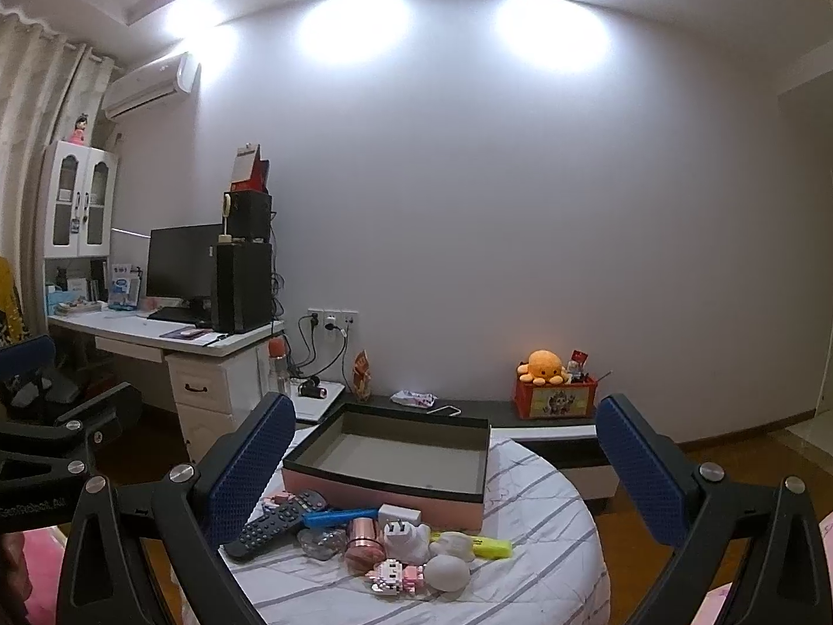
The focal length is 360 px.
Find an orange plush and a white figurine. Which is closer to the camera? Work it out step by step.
Orange plush: pixel (542, 370), depth ≈ 139.7 cm
White figurine: pixel (406, 541), depth ≈ 32.2 cm
Compare the depths: 32.2 < 139.7
Answer: white figurine
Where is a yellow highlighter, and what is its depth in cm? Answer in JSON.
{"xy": [483, 547], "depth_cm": 34.1}
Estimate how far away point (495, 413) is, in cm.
146.0
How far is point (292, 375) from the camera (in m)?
1.584
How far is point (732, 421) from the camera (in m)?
1.608
